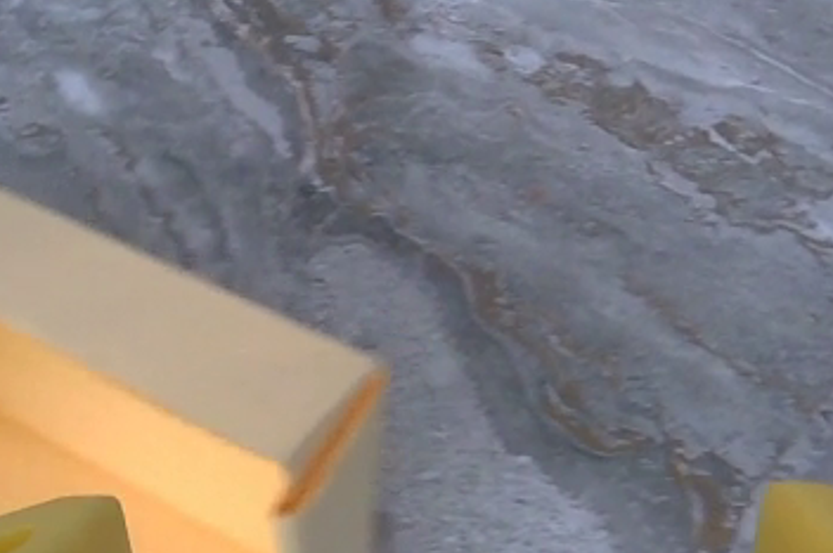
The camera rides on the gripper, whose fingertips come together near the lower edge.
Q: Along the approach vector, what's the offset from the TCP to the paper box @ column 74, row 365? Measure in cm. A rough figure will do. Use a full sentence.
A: Only counting the approach direction, the paper box @ column 74, row 365 is forward of the fingertip plane by 9 cm.
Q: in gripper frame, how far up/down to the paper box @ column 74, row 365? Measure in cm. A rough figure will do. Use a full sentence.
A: The up/down offset of the paper box @ column 74, row 365 from the tool axis, in the gripper's own frame, is 4 cm down.
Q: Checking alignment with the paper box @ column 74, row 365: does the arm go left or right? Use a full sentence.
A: The side of the gripper that the paper box @ column 74, row 365 is on is the left.
